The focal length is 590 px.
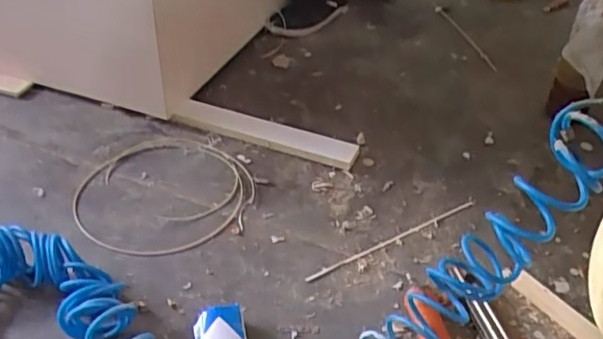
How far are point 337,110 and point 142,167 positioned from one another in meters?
0.398

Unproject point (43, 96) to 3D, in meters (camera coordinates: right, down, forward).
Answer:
(-0.545, -0.154, 1.253)

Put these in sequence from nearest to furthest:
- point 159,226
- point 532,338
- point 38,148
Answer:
point 532,338
point 159,226
point 38,148

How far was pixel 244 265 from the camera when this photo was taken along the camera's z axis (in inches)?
35.66

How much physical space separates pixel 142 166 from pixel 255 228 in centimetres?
26.6

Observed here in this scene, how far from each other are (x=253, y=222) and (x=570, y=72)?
640 millimetres

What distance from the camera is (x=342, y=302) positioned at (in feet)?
2.857

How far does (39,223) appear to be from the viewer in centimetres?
96.6

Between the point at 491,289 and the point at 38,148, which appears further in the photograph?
the point at 38,148

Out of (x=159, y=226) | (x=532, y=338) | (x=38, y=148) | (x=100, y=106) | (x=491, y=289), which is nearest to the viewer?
(x=491, y=289)

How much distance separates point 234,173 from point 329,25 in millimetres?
466

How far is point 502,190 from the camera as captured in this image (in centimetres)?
102.2

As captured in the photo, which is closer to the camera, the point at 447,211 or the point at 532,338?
the point at 532,338

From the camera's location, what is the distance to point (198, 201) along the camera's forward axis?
101.8cm

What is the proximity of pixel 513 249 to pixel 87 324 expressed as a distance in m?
0.560

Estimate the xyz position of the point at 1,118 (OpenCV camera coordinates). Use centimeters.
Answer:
(-58.8, -10.0, 116.6)

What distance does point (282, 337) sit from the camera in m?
0.824

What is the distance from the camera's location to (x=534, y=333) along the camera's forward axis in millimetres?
827

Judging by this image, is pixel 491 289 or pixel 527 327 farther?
pixel 527 327

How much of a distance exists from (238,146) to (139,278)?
34.1cm

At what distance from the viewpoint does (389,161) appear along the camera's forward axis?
1.141m

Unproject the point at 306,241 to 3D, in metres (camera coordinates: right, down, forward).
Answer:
(0.008, 0.118, 0.968)

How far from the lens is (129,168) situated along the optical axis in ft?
3.574
